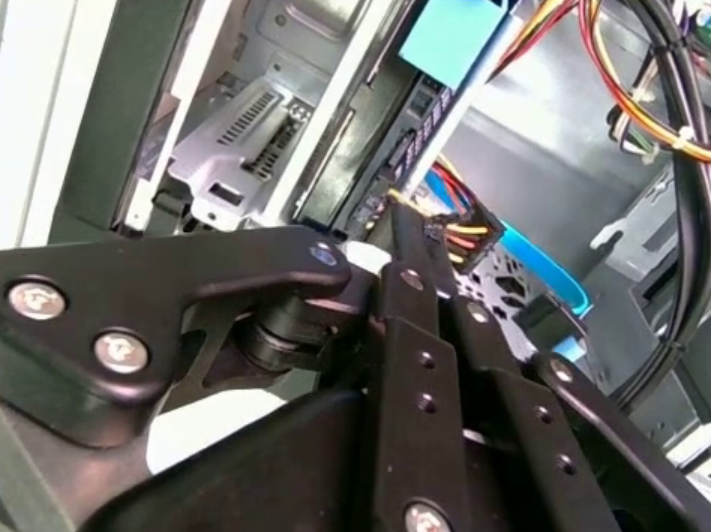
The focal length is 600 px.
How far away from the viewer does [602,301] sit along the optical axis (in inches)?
13.40

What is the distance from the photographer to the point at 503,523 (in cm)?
7.8

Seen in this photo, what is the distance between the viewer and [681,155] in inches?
9.74

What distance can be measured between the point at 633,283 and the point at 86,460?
31.1 centimetres

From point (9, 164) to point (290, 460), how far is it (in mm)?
396

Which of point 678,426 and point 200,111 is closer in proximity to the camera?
point 678,426

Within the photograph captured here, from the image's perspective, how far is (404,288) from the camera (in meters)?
0.118

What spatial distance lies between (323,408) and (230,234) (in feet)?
0.128

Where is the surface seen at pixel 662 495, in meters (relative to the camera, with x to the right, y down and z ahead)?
(0.051, 0.038, 0.095)

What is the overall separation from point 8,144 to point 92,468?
0.383m

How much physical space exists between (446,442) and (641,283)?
0.301 metres

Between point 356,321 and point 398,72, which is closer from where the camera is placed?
point 356,321

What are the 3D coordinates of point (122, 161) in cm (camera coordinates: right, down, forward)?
(-7.3, -3.3, 18.8)

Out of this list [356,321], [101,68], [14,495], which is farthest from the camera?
[101,68]

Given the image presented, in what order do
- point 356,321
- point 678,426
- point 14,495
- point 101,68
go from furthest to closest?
point 678,426 → point 101,68 → point 356,321 → point 14,495

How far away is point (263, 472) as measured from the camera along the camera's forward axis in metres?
0.069

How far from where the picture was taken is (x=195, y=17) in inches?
6.70

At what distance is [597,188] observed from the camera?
1.165ft

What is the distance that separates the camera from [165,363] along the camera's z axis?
7.4 centimetres

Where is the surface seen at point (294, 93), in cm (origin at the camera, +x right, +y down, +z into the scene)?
(-3.4, -9.8, 34.1)

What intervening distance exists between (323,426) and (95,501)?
2.9 cm

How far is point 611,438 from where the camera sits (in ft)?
0.342

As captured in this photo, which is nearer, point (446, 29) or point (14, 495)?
point (14, 495)
